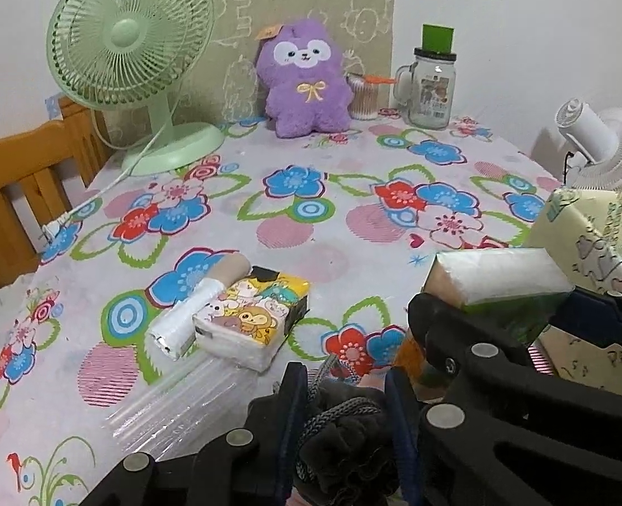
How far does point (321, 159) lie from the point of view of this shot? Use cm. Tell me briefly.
Point (321, 159) lies at roughly 45.4 cm from the camera.
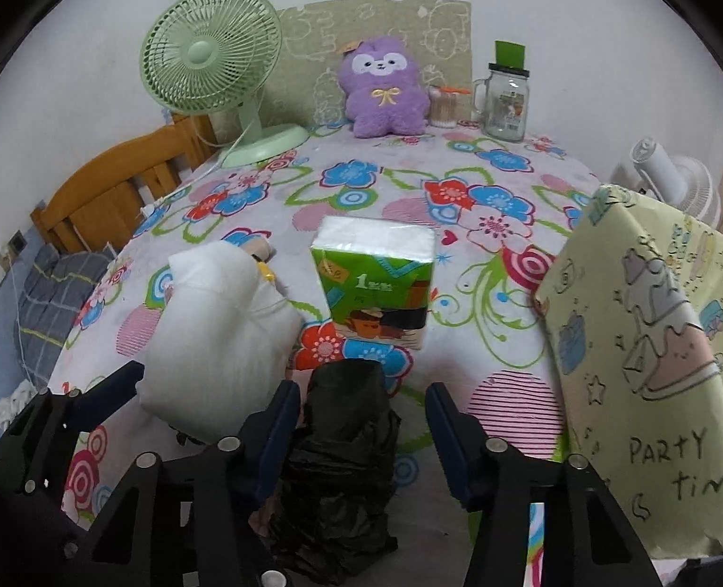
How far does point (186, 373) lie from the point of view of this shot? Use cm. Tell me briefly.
Point (186, 373) lies at roughly 9.5 cm from the camera.
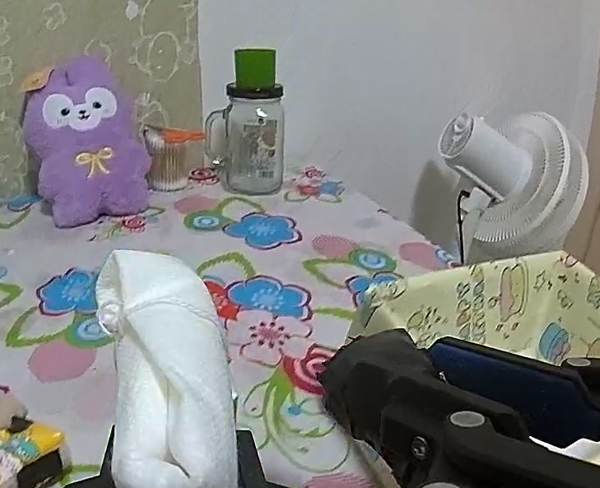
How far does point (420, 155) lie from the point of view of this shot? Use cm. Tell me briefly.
Point (420, 155) lies at roughly 98.8 cm from the camera.
